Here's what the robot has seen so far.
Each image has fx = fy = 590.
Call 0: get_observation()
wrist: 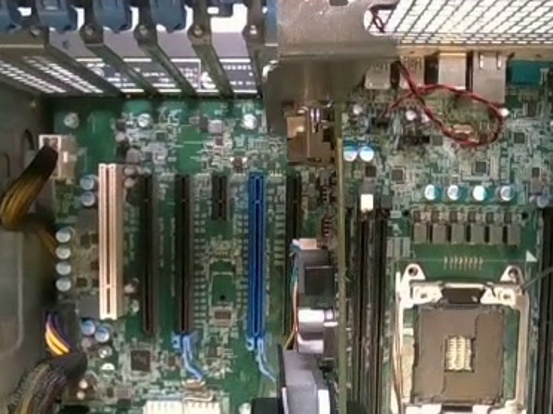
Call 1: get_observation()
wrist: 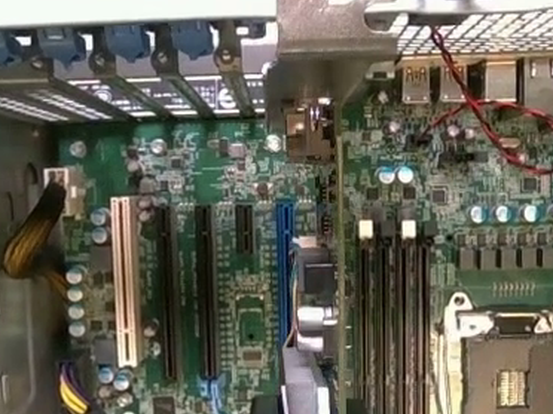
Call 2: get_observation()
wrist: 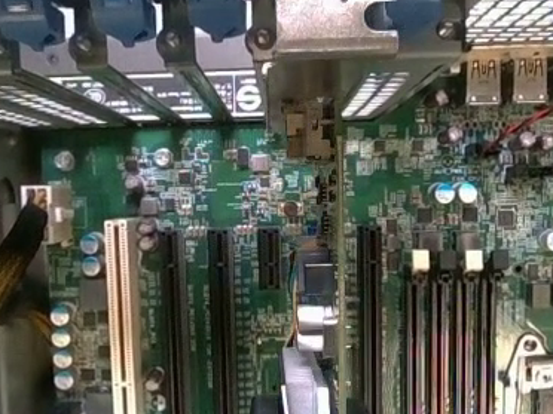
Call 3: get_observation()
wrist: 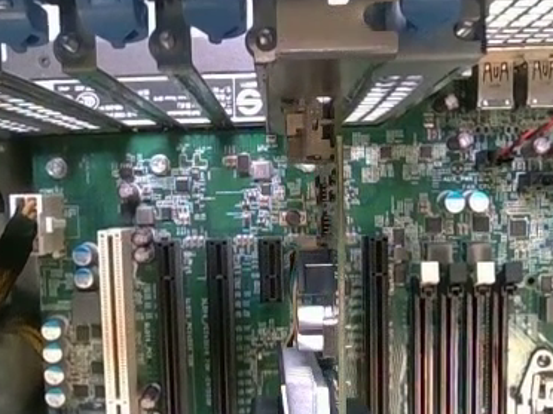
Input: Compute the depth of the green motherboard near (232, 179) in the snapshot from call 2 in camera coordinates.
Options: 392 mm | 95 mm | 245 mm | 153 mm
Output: 245 mm
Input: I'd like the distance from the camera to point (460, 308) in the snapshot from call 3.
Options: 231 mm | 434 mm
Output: 231 mm
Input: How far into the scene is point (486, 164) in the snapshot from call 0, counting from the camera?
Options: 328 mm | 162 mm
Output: 328 mm
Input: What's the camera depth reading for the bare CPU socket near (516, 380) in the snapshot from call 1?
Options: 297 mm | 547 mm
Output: 297 mm
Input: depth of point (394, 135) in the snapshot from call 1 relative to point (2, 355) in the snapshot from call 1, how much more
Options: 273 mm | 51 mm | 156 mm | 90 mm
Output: 51 mm
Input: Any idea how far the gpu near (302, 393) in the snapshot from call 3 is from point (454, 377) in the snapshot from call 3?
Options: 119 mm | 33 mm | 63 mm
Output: 119 mm
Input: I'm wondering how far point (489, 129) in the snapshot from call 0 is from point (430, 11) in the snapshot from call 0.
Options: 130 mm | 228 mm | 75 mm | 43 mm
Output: 130 mm
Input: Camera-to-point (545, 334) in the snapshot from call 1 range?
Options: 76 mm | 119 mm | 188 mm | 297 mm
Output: 297 mm
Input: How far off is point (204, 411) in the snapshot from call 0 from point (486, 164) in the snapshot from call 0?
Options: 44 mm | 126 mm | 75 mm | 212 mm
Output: 212 mm
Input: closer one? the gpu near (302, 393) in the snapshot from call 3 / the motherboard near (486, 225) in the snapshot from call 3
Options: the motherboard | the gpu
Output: the gpu
